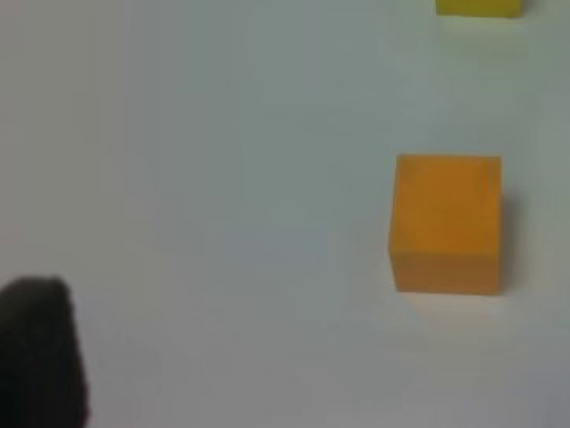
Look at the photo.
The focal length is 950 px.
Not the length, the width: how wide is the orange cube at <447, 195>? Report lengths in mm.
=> 40 mm
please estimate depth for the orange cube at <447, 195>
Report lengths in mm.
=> 357 mm
